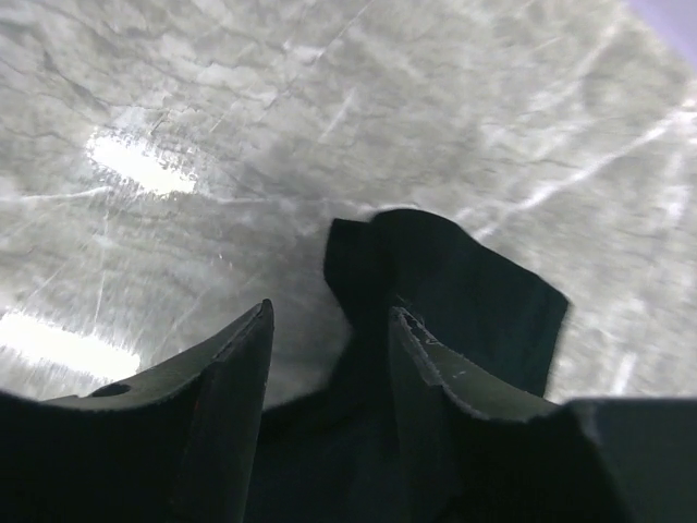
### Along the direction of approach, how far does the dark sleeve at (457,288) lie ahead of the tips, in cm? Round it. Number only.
5

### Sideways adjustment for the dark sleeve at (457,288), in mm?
62 to the right

